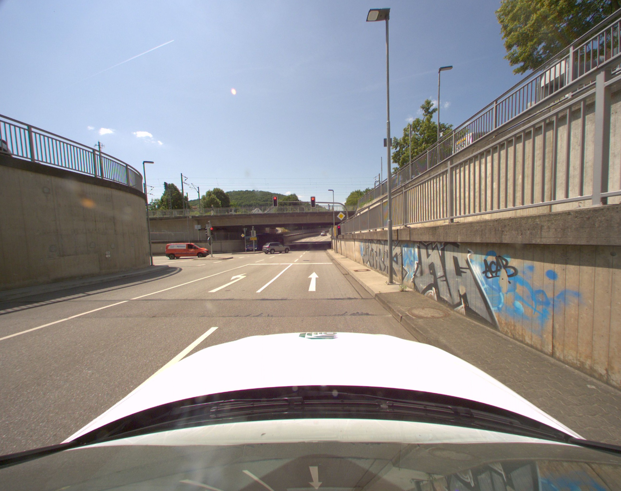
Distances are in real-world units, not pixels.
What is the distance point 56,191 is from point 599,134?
14.5m

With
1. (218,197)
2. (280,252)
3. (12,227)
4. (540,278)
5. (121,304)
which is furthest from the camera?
(218,197)

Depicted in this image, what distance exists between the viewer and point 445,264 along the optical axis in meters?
4.75

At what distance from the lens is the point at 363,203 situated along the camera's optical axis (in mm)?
29915

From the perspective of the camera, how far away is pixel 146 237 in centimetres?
1544

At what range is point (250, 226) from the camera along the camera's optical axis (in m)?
52.2

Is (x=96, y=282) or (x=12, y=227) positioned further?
(x=96, y=282)

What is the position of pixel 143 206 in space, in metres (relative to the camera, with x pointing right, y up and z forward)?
(-11.35, 2.44, 15.40)

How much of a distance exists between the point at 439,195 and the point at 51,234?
522 inches

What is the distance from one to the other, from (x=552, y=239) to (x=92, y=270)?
14831mm

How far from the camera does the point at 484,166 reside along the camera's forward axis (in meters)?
3.66

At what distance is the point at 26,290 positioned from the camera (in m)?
7.34

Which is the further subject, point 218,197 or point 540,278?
point 218,197

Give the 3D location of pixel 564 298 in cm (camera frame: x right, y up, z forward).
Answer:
(267, -57, 249)

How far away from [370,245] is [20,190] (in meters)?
13.4

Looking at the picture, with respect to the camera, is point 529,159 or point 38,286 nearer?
point 529,159

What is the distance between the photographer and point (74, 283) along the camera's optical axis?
337 inches

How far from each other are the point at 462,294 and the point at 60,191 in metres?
14.0

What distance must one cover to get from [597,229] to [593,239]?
0.09m

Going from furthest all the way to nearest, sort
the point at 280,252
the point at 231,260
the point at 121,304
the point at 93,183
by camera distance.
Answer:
the point at 280,252 > the point at 231,260 > the point at 93,183 > the point at 121,304

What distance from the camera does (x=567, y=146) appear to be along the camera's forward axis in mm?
2462

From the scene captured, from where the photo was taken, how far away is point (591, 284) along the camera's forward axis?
7.30 ft

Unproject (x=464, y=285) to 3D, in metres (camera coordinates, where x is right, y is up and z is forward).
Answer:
(2.68, -0.73, 4.16)
